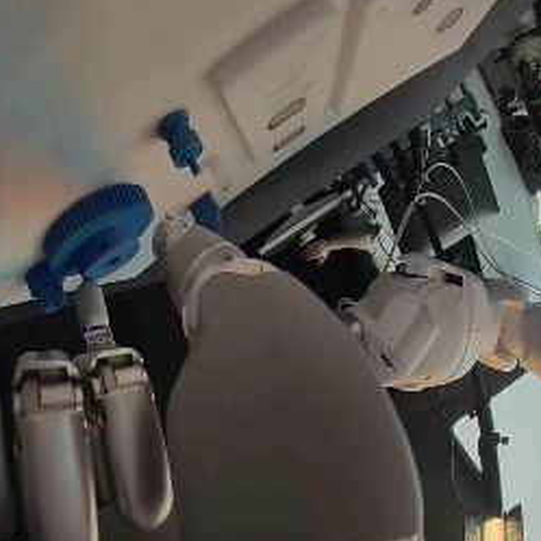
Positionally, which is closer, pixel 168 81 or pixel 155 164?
pixel 168 81

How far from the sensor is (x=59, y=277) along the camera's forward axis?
13.3cm

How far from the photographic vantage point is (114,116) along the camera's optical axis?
8.8 cm

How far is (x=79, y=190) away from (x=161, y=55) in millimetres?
62

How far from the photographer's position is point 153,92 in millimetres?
92

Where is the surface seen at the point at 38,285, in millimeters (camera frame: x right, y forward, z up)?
(-127, 127, -3)

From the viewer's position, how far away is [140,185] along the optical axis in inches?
5.61

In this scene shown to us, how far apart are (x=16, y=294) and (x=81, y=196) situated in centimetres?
8.6

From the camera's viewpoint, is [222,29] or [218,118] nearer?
[222,29]

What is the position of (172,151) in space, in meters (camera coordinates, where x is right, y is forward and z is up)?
(-0.038, 0.114, 0.041)

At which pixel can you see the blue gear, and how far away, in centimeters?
(92, 233), 12.2 centimeters

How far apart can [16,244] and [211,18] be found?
0.113 meters

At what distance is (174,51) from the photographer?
0.082 meters

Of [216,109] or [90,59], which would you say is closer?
[90,59]

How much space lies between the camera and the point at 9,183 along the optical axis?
0.071m

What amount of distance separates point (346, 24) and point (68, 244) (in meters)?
0.154

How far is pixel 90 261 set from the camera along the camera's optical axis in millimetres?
126

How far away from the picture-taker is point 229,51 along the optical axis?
0.099 metres
